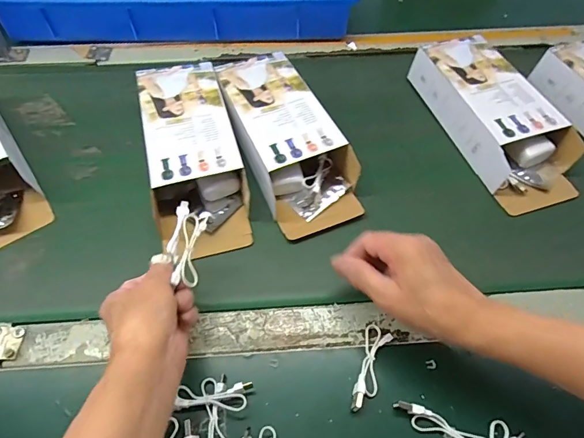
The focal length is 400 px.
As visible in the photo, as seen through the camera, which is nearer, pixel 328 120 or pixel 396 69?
pixel 328 120

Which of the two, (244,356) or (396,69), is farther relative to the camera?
(396,69)

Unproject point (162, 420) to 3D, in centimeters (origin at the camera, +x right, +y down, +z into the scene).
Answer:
(-8.4, 13.1, 26.2)

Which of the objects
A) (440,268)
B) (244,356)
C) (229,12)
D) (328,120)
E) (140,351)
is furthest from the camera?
(229,12)

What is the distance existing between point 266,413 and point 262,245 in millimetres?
178

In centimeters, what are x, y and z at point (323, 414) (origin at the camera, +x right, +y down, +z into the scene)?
(2.7, 16.3, 33.7)

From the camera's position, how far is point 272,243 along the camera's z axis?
0.457 metres

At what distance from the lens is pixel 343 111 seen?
630 millimetres

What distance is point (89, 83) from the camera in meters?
0.575

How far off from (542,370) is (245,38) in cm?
56.4

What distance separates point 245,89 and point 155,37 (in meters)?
0.212

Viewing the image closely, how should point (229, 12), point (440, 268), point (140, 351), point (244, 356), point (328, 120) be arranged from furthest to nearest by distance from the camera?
1. point (229, 12)
2. point (328, 120)
3. point (244, 356)
4. point (440, 268)
5. point (140, 351)

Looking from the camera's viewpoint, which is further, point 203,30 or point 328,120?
point 203,30

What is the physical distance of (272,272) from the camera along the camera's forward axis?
452mm

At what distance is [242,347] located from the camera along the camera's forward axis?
371 millimetres

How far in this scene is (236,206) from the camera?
1.508 feet

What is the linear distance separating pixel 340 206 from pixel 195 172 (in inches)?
6.50

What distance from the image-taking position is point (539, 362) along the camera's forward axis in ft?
0.890

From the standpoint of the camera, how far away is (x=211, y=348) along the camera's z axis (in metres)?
0.370

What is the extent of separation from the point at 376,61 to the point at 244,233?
351 mm

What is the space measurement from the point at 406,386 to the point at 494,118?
319 millimetres

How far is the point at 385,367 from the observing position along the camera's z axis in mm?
353

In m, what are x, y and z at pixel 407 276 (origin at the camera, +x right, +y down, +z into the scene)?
(0.090, 0.044, 0.311)
